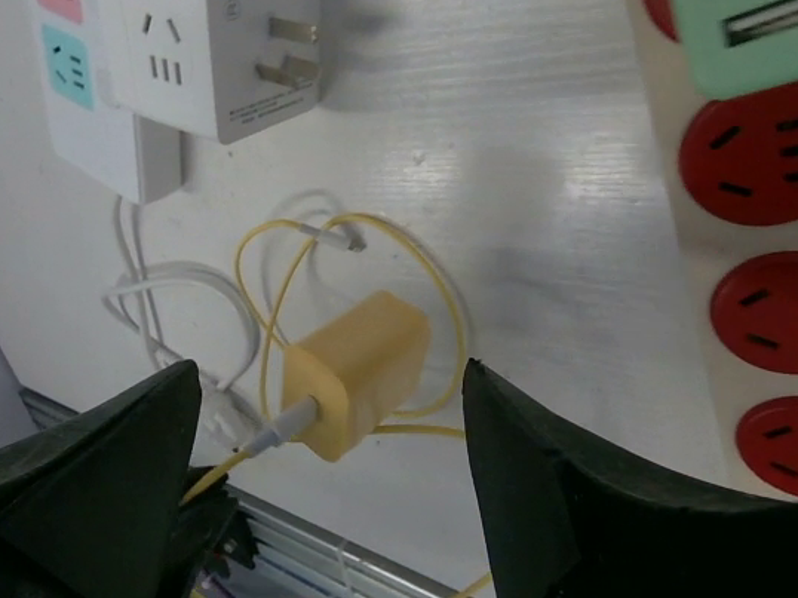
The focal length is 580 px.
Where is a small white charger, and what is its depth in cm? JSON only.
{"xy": [211, 28], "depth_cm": 18.6}
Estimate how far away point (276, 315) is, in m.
0.333
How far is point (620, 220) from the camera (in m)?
0.197
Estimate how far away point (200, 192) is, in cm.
32.3
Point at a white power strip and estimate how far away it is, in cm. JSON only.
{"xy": [128, 152], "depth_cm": 29.1}
